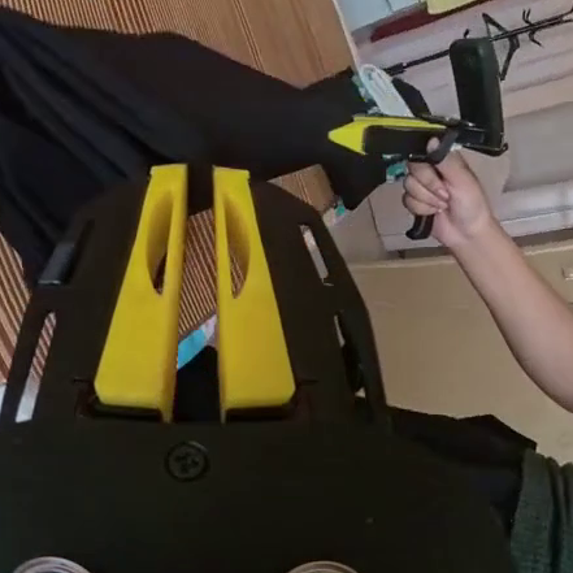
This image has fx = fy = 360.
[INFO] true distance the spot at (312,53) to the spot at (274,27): 0.20 meters
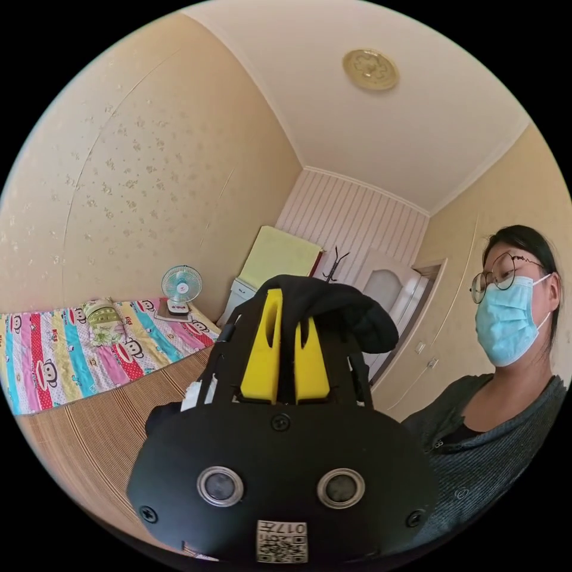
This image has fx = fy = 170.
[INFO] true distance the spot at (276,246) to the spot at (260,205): 0.68 meters
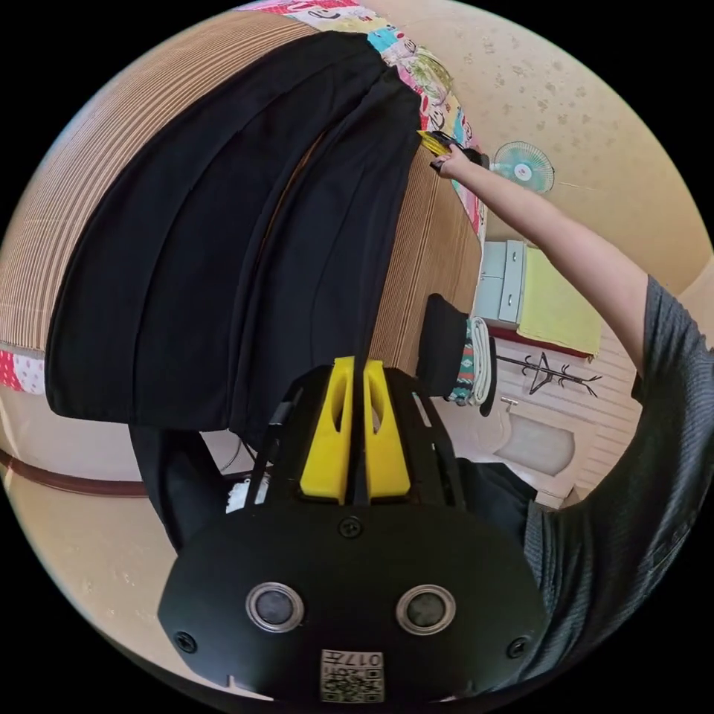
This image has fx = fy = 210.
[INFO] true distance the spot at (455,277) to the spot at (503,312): 1.41 meters
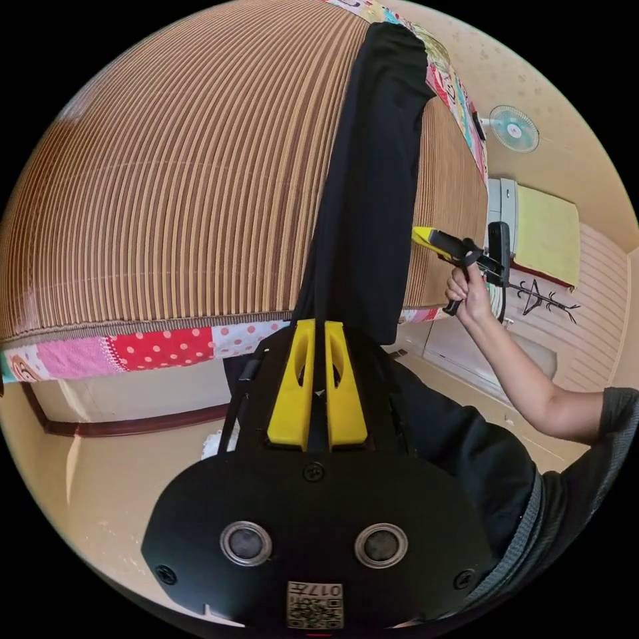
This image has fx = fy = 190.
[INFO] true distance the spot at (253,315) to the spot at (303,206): 0.16 meters
